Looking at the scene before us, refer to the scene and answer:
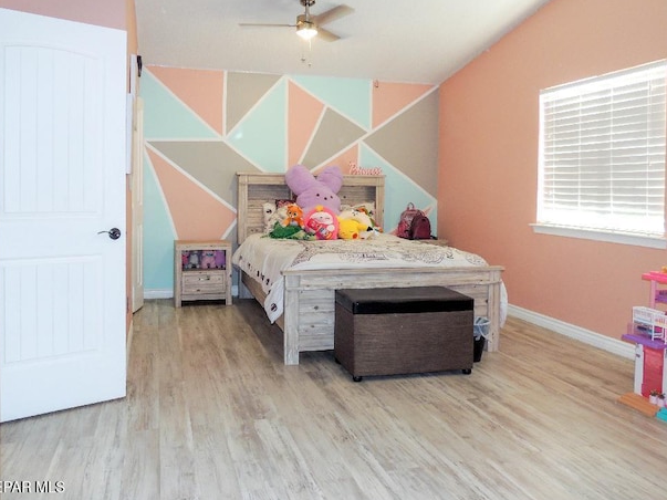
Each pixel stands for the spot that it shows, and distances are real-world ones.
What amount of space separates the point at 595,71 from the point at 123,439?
13.0ft

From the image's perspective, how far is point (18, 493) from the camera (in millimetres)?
2156

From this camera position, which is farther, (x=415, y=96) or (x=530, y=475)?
(x=415, y=96)

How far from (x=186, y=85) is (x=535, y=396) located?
4455 mm

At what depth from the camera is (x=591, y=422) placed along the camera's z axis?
292 cm

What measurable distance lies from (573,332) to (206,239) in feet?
11.7

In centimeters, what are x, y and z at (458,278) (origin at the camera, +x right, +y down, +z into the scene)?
(84, 19, 409)

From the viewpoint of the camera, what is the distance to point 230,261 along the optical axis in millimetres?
5842

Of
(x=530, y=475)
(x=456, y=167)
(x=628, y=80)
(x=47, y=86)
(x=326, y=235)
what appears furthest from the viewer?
(x=456, y=167)

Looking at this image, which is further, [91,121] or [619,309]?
[619,309]

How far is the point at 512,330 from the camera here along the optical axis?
16.0 feet

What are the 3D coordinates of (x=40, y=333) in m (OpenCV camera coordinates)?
(-1.38, 0.39, 2.86)

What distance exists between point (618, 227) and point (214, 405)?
10.00 ft

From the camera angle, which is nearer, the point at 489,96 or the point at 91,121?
the point at 91,121

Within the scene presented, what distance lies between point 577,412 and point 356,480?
1.37 meters

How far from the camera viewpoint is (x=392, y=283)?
3.98 metres

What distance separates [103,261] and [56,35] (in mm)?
1084

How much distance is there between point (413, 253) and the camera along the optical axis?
4178 millimetres

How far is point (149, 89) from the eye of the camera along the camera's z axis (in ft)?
19.4

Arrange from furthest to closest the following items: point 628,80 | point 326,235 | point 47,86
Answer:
point 326,235, point 628,80, point 47,86

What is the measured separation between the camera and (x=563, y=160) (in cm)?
483

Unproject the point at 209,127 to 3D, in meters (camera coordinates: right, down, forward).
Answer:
(-1.25, -1.23, 6.11)

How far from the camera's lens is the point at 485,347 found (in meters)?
4.21
